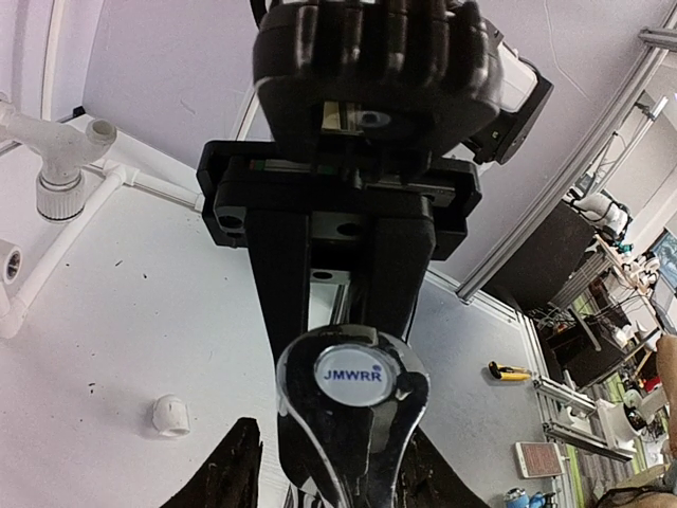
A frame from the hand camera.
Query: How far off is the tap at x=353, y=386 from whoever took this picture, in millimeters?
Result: 63 mm
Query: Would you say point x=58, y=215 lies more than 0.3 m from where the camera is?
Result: no
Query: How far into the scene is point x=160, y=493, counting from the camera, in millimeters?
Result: 285 mm
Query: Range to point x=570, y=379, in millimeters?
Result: 2144 mm
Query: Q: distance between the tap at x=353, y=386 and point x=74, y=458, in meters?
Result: 0.386 m
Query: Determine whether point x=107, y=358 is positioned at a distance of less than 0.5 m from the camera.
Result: yes
